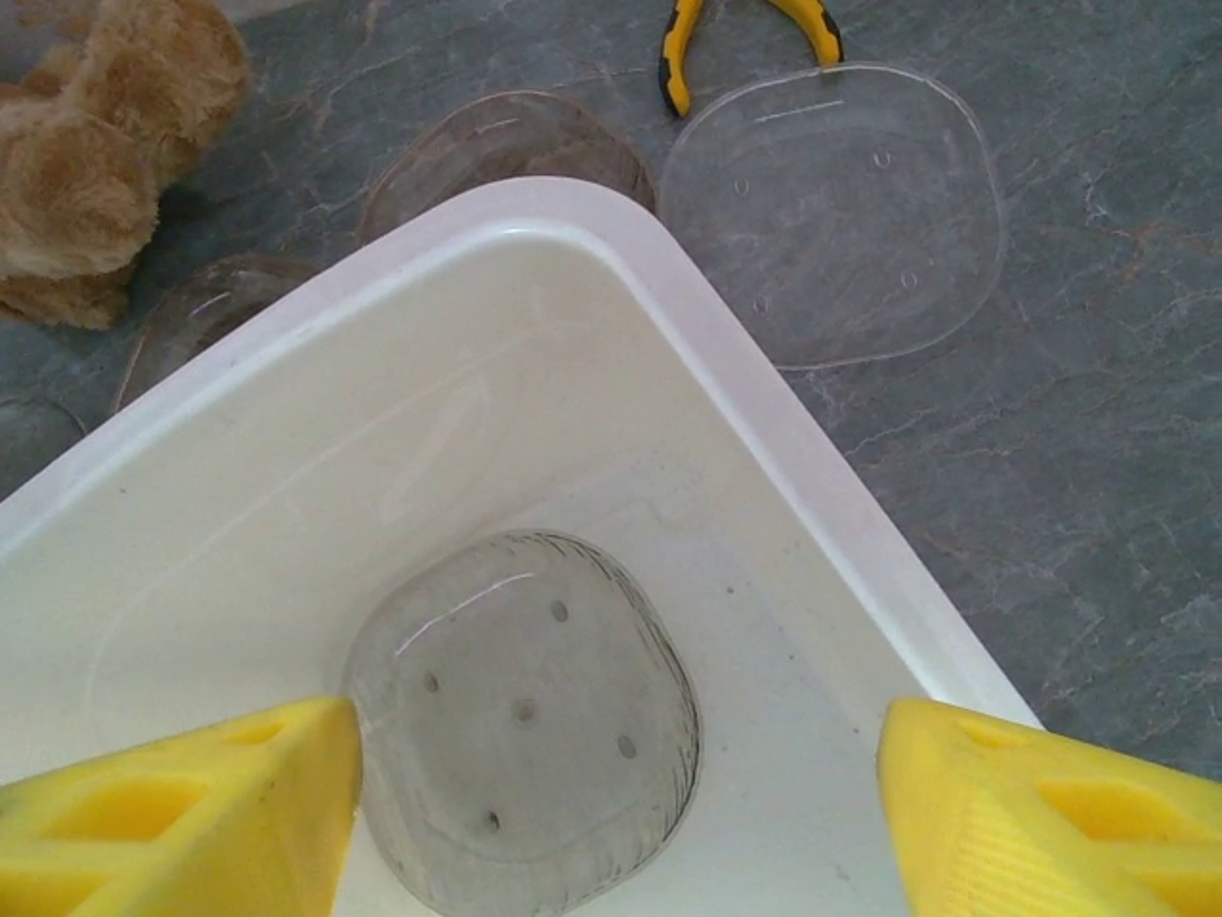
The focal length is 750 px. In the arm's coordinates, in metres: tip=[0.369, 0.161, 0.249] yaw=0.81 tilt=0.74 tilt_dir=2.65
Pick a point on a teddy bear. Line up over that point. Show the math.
Teddy bear: pixel (121, 109)
Going straight down, the gripper lands at: (748, 672)
Gap right in the image ≈ -0.272 m
Gap up in the image ≈ 0.253 m
Image right, in the arm's axes = (cos(yaw), sin(yaw)) = (cos(0.81), sin(0.81)) = (0.689, 0.724)
Image up, in the arm's axes = (-sin(yaw), cos(yaw)) = (-0.724, 0.689)
Move = gap right × image right + gap up × image up = -0.272 × (0.689, 0.724) + 0.253 × (-0.724, 0.689) = (-0.371, -0.023) m
New position = tip + move = (0.369, 0.161) + (-0.371, -0.023) = (-0.002, 0.138) m
Distance to move = √((-0.371)² + (-0.023)²) = 0.372 m
Already lined up (within 0.02 m)? 0.372 ≥ 0.02, so no
